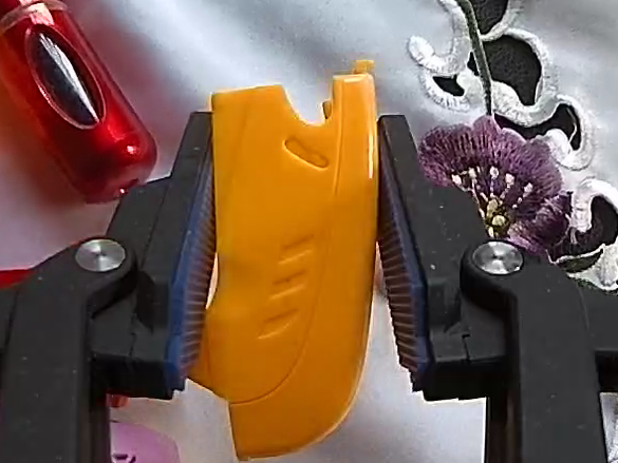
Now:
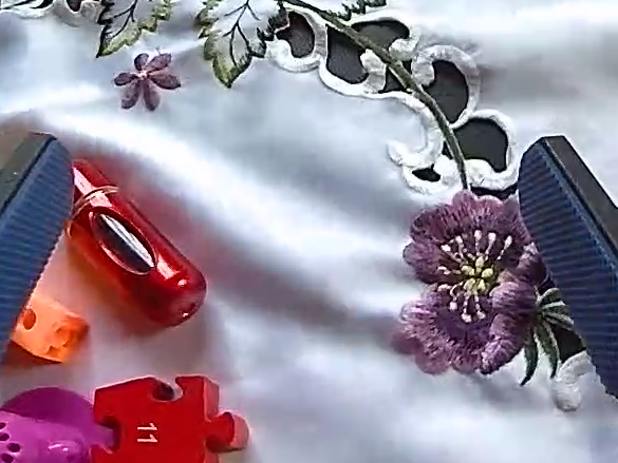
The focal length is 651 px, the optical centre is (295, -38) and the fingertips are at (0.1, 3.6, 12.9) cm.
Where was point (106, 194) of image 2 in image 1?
[50, 10]
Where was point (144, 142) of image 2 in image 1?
out of view
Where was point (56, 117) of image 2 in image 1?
out of view
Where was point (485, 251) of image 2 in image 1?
[500, 194]
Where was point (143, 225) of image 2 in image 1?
[92, 61]
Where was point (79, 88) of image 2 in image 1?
out of view
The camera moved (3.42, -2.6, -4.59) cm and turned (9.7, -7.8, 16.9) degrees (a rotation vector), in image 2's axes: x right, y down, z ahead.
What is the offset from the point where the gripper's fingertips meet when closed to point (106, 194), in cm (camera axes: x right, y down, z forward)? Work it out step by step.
Match in image 1: (50, 10)
Lens distortion: too large to triangulate
Estimated depth ≈ 21.2 cm
Right of the camera ≈ -6.7 cm
Down from the camera ≈ 8.2 cm
Offset = (right, down, depth) − fingertips = (-6.7, 8.2, 21.2) − (0.1, 3.6, 12.9) = (-6.8, 4.6, 8.3) cm
Between the fingers? no
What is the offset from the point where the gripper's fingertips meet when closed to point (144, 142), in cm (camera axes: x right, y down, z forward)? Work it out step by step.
Match in image 1: out of view, so can't triangulate
Estimated depth ≈ 24.0 cm
Right of the camera ≈ -5.9 cm
Down from the camera ≈ 7.0 cm
Offset = (right, down, depth) − fingertips = (-5.9, 7.0, 24.0) − (0.1, 3.6, 12.9) = (-6.0, 3.4, 11.1) cm
Between the fingers? no
